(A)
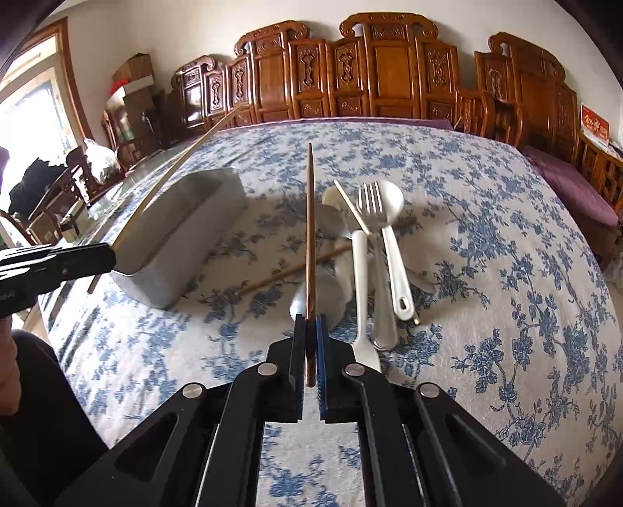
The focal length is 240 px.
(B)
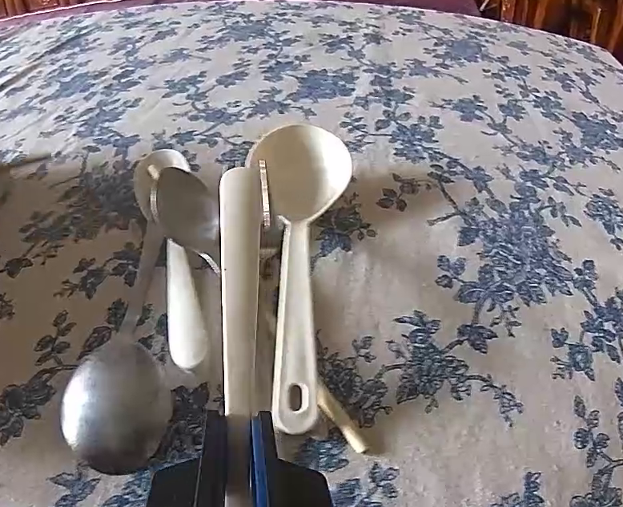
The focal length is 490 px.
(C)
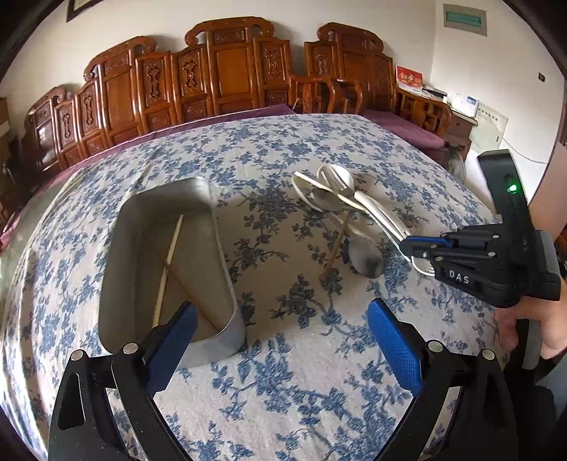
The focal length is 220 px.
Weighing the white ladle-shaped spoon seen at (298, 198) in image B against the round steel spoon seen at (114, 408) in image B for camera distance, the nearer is the round steel spoon.
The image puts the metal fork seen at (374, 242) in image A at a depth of 0.213 m.
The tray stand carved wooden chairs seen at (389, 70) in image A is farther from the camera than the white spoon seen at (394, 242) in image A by 0.670 m.
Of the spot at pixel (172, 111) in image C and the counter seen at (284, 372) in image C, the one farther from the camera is the spot at pixel (172, 111) in image C.
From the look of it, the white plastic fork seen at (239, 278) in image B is 0.136 m from the camera.
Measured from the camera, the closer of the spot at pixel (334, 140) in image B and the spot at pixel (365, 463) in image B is the spot at pixel (365, 463) in image B.
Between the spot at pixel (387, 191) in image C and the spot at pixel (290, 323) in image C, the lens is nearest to the spot at pixel (290, 323) in image C.
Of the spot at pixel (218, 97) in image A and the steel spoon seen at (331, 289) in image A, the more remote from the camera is the spot at pixel (218, 97) in image A.
